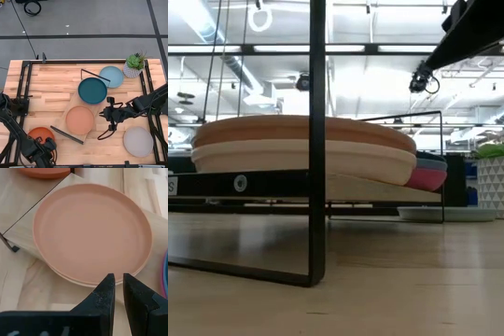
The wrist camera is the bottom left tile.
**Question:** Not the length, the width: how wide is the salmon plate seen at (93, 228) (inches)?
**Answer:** 7.2 in.

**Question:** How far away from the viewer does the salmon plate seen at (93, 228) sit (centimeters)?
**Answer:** 26.0 cm.

